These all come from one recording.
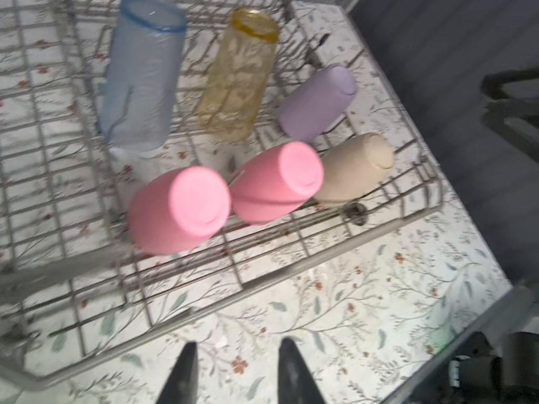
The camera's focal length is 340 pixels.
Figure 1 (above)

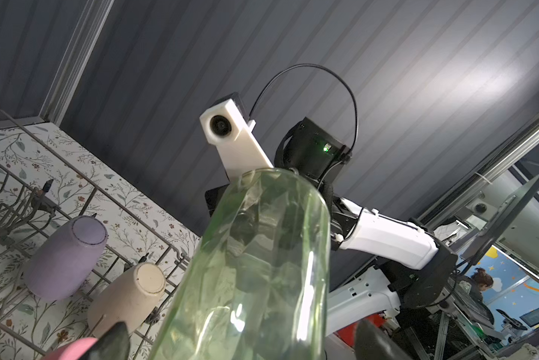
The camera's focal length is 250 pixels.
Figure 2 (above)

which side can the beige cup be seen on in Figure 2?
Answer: left
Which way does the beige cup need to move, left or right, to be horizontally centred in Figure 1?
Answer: left
